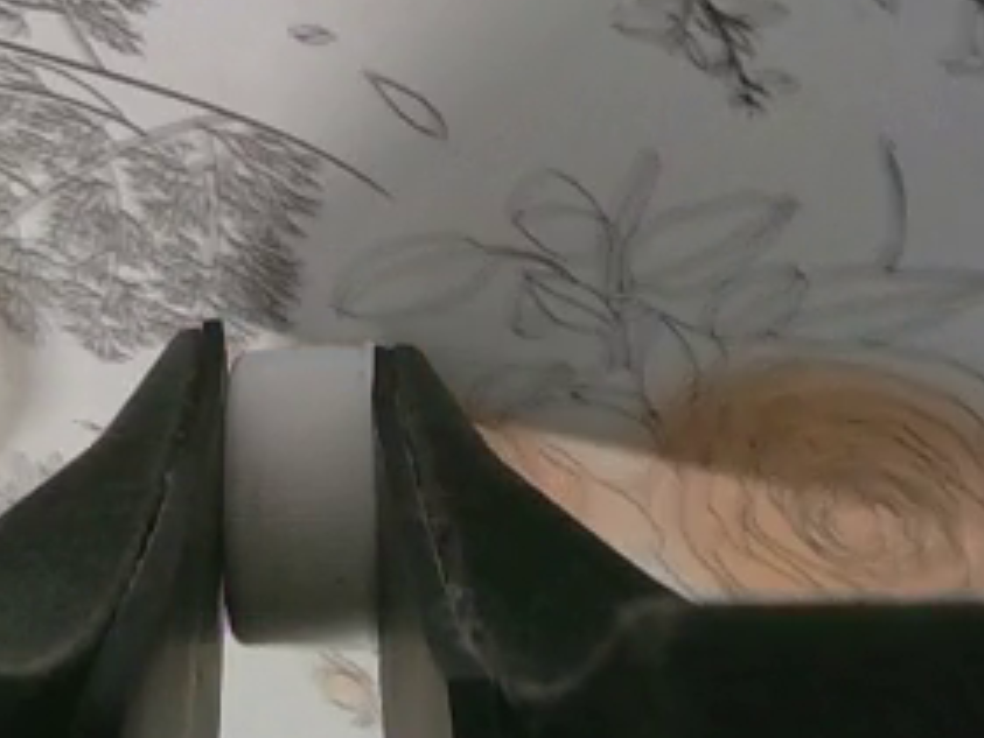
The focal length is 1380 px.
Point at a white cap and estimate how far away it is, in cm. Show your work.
Location: (299, 498)
Opposite edges: (301, 351), (301, 645)
Span in pixels = 645 − 351 = 294 px
Actual span ≈ 2.8 cm
Depth = focal length × actual span ÷ span in pixels = 1380 × 2.8 ÷ 294 = 13.1 cm
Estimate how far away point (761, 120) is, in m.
0.117
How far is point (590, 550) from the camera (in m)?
0.089
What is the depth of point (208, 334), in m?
0.149
